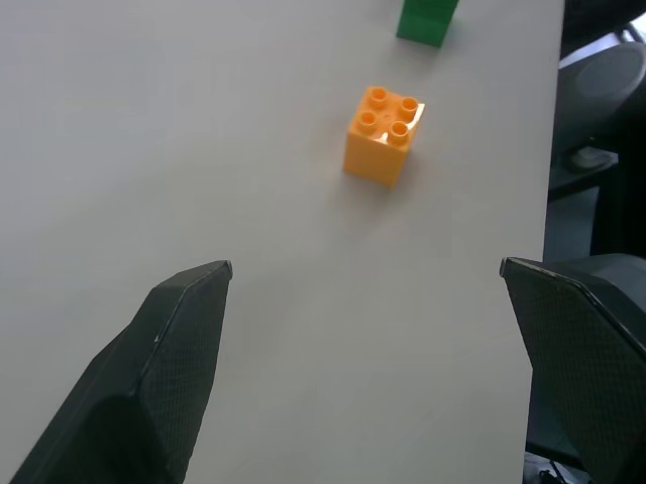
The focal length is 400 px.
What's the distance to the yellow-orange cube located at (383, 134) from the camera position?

The camera is 196 millimetres from the yellow-orange cube located at (383, 134).

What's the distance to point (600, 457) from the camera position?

The camera is 68 millimetres from point (600, 457).

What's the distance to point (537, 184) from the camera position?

The camera is 223 millimetres from point (537, 184).

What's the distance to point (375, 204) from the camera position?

The camera is 215 millimetres from point (375, 204).

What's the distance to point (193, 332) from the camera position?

The camera is 74 millimetres from point (193, 332).

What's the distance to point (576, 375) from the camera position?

The camera is 73 millimetres from point (576, 375).

